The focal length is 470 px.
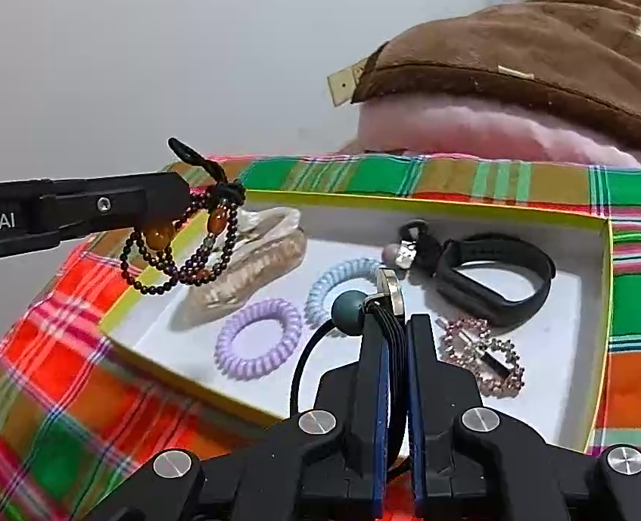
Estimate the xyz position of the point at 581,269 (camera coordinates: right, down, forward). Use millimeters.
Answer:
(144, 8, 231)

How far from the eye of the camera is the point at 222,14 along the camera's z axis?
0.958 metres

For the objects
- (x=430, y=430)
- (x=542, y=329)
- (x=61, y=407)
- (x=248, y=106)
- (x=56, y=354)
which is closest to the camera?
(x=430, y=430)

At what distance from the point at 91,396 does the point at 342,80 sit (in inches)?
45.10

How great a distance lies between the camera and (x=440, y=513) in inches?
2.70

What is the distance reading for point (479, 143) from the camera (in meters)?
0.433

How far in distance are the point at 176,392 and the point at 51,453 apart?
10.6 centimetres

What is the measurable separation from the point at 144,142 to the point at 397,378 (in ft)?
3.291

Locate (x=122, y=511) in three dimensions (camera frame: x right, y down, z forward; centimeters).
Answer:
(-3.3, 4.0, 6.2)

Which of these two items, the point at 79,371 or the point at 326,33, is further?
the point at 326,33

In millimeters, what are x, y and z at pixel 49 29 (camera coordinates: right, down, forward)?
(-562, -431, 731)

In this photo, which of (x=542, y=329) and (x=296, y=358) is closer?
(x=542, y=329)

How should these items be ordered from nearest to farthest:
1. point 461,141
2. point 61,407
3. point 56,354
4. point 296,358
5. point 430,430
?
point 430,430 → point 296,358 → point 61,407 → point 56,354 → point 461,141

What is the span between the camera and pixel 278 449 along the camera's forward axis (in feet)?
0.250

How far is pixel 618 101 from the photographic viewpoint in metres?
0.372

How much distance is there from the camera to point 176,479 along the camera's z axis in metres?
0.069

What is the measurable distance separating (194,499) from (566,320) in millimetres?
206

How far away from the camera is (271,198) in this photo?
1.119 ft

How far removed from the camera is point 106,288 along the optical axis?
1.184ft

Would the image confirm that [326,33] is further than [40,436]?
Yes

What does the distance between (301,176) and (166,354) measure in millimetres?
194

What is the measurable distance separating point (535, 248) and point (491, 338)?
0.059 m

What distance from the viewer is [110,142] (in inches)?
36.24
